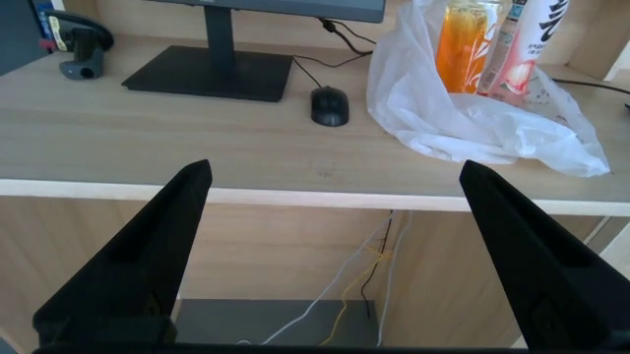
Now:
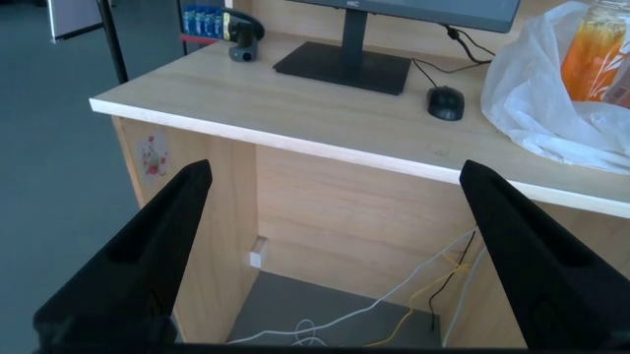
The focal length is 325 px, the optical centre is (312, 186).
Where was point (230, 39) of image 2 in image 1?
[67, 50]
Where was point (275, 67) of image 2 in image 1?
[125, 83]
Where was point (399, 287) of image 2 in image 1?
[330, 284]
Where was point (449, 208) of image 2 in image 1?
hidden
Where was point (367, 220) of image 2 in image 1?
[285, 226]
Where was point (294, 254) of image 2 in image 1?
[216, 274]
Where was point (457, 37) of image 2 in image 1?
[334, 30]
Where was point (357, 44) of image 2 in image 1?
[227, 46]
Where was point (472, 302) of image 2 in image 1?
[398, 286]
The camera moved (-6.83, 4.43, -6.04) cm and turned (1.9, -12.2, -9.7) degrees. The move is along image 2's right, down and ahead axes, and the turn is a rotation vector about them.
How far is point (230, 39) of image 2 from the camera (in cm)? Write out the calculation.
Same point in image 1: (67, 50)
Lens distortion: small
Without the rotation = (67, 50) rotated by (-1.9, 12.2, 9.7) degrees = (185, 48)
Shift in x = 185 - 230 = -45 px
Pixels from centre = 185 - 312 = -127 px
Depth = (focal length · move right - pixels from centre · move ahead) / shift = (325 · (-6.83) - (-127) · (-6.04)) / (-45) = (-2219.75 - 767.08) / (-45) = -2986.83 / (-45) = 66.4 cm
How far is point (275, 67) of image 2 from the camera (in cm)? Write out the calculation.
Same point in image 1: (125, 83)
Lens distortion: small
Without the rotation = (125, 83) rotated by (-1.9, 12.2, 9.7) degrees = (226, 81)
Shift in x = 226 - 275 = -49 px
Pixels from centre = 226 - 312 = -86 px
Depth = (focal length · move right - pixels from centre · move ahead) / shift = (325 · (-6.83) - (-86) · (-6.04)) / (-49) = (-2219.75 - 519.44) / (-49) = -2739.19 / (-49) = 55.9 cm
